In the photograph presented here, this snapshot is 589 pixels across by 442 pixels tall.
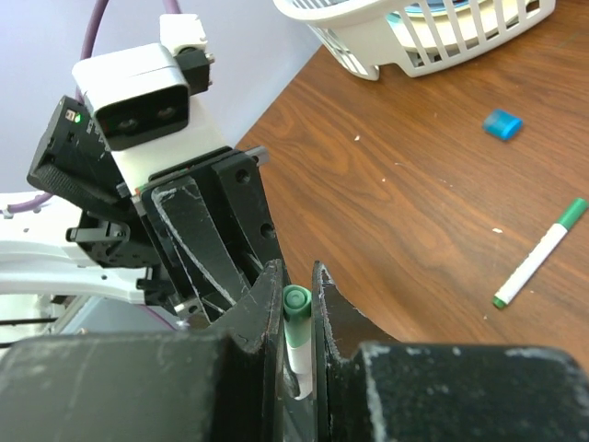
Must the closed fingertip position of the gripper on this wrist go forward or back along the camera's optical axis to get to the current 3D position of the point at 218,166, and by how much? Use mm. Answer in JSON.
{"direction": "forward", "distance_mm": 40}

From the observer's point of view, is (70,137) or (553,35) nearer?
(70,137)

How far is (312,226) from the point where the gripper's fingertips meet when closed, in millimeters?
355

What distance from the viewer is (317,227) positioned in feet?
1.637

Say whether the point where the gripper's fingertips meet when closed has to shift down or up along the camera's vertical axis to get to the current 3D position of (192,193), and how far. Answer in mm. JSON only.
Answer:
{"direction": "up", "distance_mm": 34}

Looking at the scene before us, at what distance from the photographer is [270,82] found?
0.676 metres

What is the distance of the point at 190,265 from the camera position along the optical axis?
0.665 ft

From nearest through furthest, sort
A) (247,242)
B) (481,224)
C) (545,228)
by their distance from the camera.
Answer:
(247,242)
(545,228)
(481,224)

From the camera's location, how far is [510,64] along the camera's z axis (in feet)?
1.378

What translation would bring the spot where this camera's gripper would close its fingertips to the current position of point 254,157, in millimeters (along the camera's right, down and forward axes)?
(-25, -57, 55)

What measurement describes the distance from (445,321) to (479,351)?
0.361 meters

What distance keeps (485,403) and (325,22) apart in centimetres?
45.2

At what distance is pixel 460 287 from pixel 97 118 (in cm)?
34.3

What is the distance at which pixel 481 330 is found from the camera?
1.112 ft

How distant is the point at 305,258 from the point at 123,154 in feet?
1.097

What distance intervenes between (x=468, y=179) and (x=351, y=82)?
26.2cm

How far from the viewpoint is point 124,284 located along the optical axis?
15.99 inches

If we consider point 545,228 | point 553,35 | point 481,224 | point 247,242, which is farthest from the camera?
point 553,35

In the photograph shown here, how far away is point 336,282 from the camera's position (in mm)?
450

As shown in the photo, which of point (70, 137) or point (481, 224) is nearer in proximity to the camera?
point (70, 137)

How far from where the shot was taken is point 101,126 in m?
0.154

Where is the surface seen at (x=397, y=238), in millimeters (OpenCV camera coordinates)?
(111, 14, 423)

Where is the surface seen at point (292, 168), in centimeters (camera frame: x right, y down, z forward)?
(-1.5, -9.0, 57.0)

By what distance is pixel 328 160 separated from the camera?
1.749 feet

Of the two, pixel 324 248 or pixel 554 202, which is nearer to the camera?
pixel 554 202

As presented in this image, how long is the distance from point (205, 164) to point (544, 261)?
1.031 ft

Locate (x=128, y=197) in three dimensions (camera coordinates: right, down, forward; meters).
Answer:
(-0.130, -0.022, 0.270)
